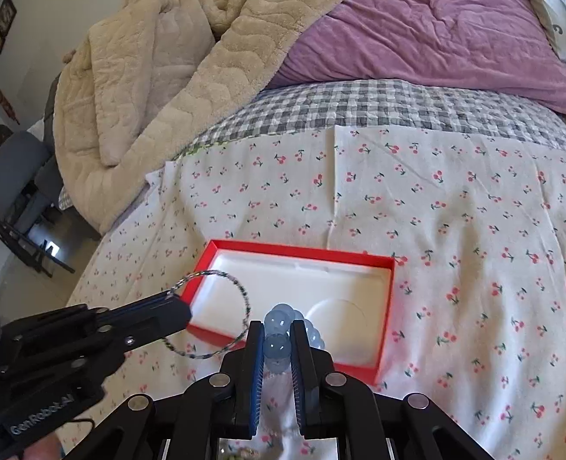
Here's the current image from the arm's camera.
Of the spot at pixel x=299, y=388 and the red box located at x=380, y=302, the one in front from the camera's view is the spot at pixel x=299, y=388.
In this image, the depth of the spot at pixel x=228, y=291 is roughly 9.6 in.
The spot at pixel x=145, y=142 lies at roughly 20.7 in from the camera.
